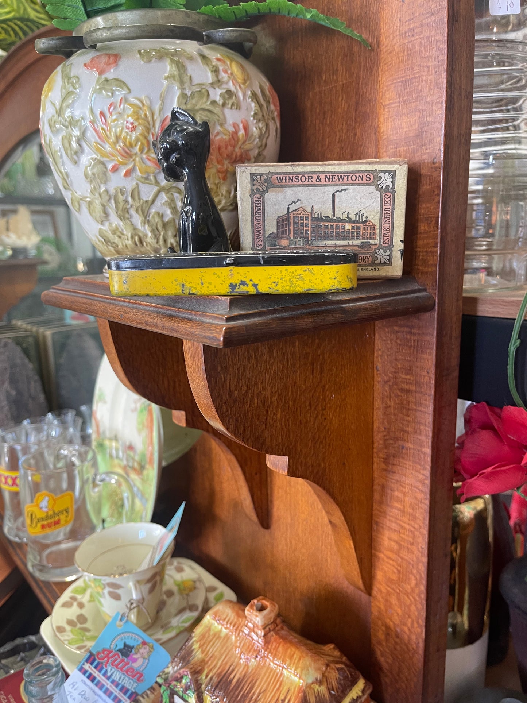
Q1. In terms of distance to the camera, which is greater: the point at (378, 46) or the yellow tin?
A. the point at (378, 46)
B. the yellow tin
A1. A

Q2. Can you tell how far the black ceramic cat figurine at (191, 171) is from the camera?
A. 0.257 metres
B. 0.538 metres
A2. B

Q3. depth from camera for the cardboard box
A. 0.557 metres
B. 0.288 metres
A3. A

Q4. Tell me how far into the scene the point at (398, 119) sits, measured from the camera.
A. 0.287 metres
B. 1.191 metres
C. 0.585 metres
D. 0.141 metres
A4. C

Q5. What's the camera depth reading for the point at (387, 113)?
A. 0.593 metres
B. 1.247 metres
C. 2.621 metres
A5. A

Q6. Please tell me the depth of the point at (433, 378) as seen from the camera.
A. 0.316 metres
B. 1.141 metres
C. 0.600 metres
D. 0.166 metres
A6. C

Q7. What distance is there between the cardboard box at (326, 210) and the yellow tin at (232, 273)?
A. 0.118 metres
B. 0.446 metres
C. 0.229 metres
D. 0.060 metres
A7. A

